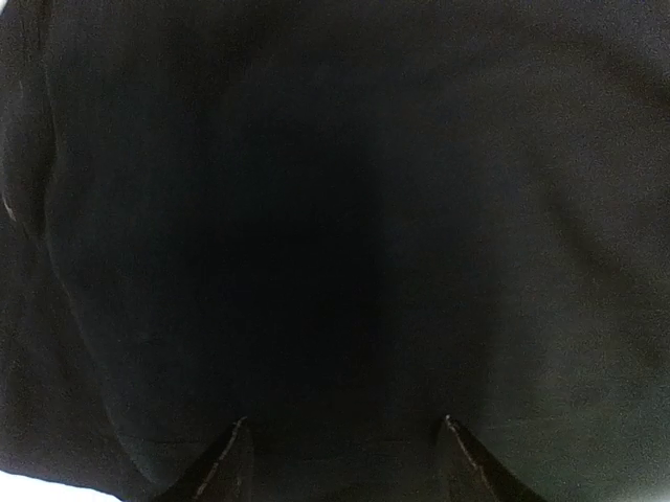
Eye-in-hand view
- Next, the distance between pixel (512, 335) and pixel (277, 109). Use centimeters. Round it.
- Around 9 cm
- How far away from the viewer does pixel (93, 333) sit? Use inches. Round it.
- Around 4 in
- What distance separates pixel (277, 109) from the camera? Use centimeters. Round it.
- Around 8 cm
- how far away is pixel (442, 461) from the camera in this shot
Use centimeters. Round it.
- Around 9 cm
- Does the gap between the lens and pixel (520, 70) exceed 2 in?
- Yes
